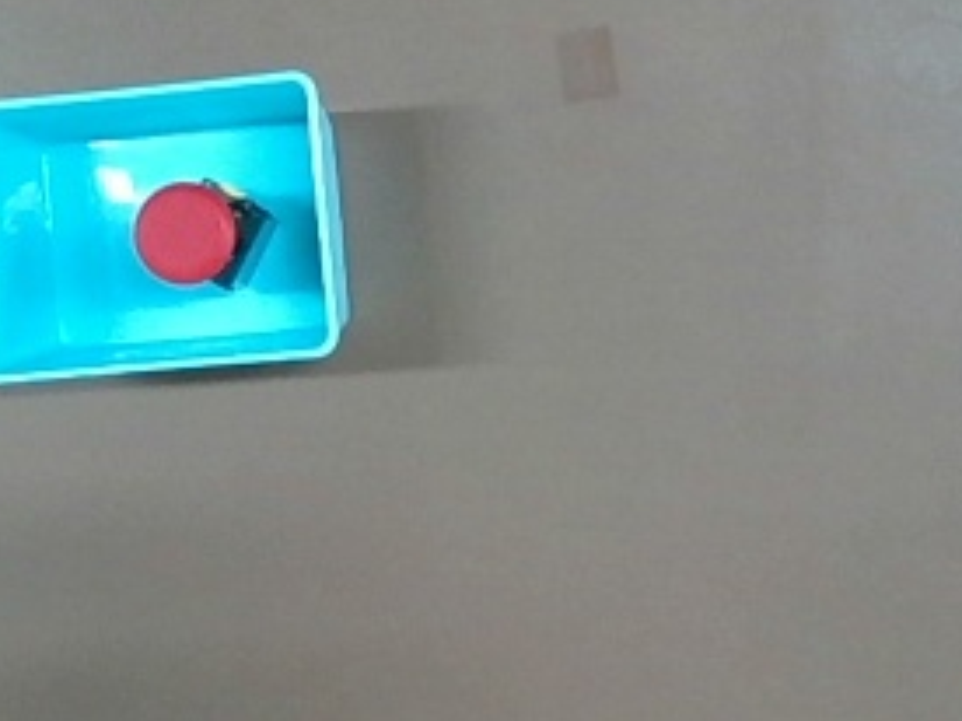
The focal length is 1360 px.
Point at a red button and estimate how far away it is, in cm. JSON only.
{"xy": [183, 232], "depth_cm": 50.2}
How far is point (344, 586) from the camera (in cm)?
58.7
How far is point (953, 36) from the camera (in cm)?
56.2
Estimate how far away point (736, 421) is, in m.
0.575
